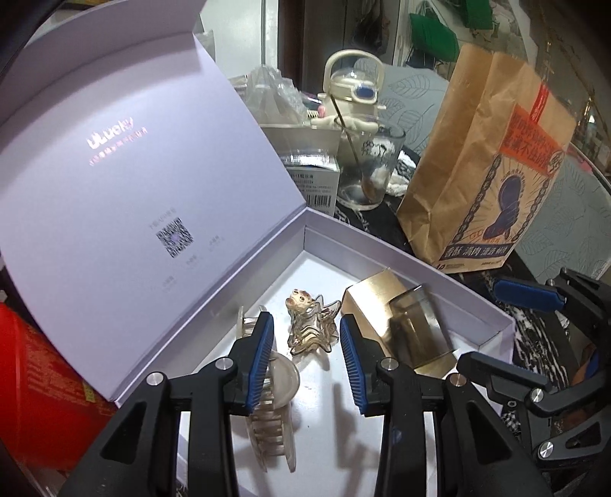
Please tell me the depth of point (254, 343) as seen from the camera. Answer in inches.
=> 3.6 in
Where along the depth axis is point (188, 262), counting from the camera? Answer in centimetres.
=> 13.7 cm
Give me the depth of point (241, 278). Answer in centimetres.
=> 16.8 cm
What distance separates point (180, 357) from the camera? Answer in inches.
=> 5.4 in
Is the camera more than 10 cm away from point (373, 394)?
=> no
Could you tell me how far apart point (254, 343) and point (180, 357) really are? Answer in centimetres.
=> 8.7 cm
